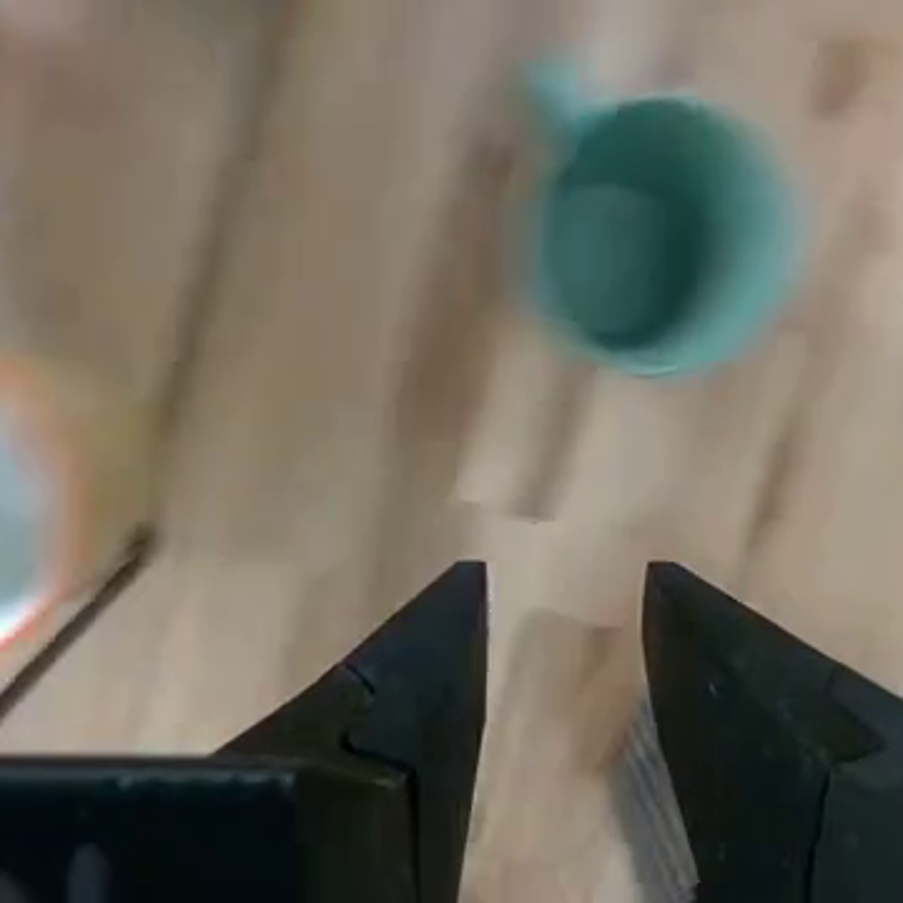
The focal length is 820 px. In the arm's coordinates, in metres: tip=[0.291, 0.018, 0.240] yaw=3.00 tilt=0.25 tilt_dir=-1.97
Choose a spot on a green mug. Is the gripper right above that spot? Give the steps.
Green mug: at (658, 247)
Spot straight below the gripper: (492, 440)
Error right in the picture ~ 0.072 m
Error up in the picture ~ 0.083 m
Picture right, in the arm's axes = (cos(yaw), sin(yaw)) = (cos(3.00), sin(3.00)) = (-0.990, 0.141)
Picture up, in the arm's axes = (-sin(yaw), cos(yaw)) = (-0.141, -0.990)
Move = error right * picture right + error up * picture up = 0.072 * (-0.990, 0.141) + 0.083 * (-0.141, -0.990) = (-0.083, -0.072) m
Target = tip + move = (0.291, 0.018) + (-0.083, -0.072) = (0.208, -0.054) m
Distance to move = sqrt((-0.083)**2 + (-0.072)**2) = 0.110 m
Lined up (within 0.02 m)? 0.110 >= 0.02, so no
